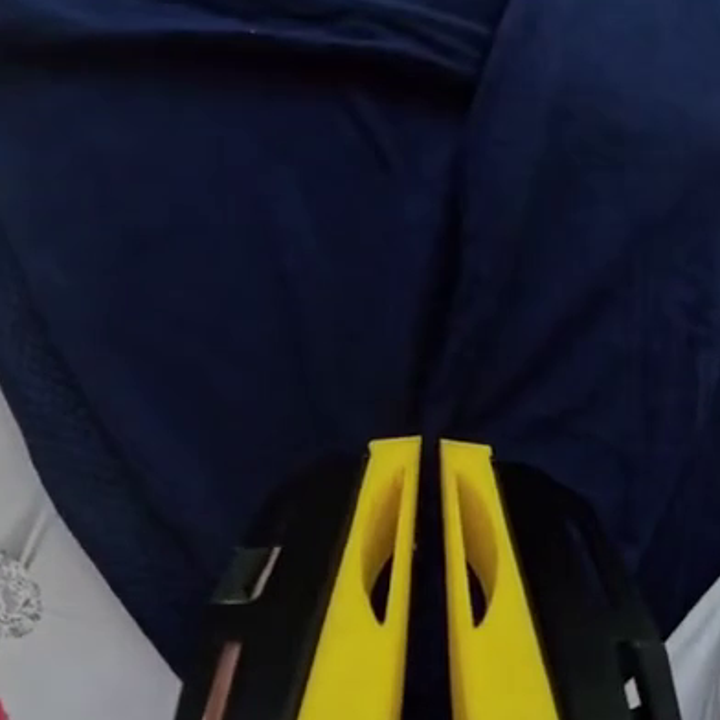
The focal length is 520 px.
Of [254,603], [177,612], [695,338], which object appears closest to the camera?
[254,603]

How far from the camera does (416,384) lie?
0.159 metres

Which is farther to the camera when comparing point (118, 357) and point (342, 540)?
point (118, 357)

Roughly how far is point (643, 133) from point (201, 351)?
168mm

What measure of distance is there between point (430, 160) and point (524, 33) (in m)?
0.060

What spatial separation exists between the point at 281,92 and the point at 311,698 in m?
0.164

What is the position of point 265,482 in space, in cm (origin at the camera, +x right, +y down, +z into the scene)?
(-2.9, 3.6, 15.1)

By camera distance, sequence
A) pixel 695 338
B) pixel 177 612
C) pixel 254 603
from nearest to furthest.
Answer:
pixel 254 603, pixel 177 612, pixel 695 338

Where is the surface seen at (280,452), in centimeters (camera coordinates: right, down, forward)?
(-2.4, 2.7, 15.2)

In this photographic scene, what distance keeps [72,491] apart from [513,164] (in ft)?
0.559

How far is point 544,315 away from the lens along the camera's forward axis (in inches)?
6.34

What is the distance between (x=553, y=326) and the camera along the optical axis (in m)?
0.162

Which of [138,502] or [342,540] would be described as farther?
[138,502]

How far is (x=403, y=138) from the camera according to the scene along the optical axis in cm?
16.1

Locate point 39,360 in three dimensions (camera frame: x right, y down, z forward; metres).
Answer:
(-0.097, -0.003, 0.143)

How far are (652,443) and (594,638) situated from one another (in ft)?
0.414

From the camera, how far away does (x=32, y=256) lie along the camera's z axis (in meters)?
0.145

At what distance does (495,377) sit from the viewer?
16.1cm

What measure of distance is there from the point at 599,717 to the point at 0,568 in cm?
17.9

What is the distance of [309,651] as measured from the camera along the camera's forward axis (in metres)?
0.068

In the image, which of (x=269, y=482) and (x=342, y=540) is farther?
(x=269, y=482)

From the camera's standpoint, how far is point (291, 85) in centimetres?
15.7

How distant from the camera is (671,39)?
0.165 metres
